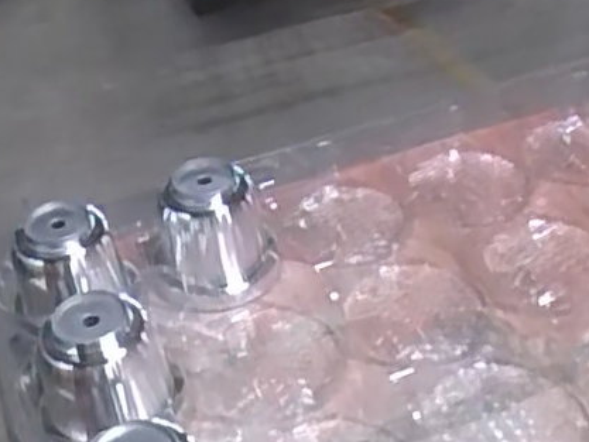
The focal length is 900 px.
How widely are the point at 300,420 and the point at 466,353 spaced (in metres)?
0.12

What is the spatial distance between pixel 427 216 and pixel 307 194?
10.2cm

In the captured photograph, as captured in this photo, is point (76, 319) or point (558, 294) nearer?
point (76, 319)

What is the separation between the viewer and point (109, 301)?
523 millimetres

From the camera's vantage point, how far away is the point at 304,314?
24.59 inches

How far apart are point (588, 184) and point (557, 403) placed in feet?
0.76

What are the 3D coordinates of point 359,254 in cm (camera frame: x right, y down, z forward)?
(4.7, 2.5, 66.4)

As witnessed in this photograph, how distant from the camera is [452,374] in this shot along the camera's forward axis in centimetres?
57.2

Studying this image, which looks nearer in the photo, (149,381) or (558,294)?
(149,381)

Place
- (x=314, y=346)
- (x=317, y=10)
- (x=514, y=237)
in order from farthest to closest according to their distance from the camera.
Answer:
(x=317, y=10) > (x=514, y=237) > (x=314, y=346)

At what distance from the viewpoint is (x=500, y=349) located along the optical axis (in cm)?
59.2

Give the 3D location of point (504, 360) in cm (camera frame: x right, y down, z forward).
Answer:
(13.2, 8.9, 58.2)

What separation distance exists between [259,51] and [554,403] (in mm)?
2033

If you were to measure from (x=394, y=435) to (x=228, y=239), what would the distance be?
7.04 inches

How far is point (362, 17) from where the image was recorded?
2.67 m

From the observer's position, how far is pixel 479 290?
0.64 metres

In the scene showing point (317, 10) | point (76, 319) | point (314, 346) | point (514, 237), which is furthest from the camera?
point (317, 10)

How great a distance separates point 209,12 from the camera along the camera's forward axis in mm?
2722

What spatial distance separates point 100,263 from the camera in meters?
0.62

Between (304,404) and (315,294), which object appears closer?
(304,404)

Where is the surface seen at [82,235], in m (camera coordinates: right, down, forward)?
(-0.140, 0.009, 0.583)

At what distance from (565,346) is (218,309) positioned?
0.754 ft

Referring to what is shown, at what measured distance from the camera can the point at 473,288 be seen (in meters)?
0.64
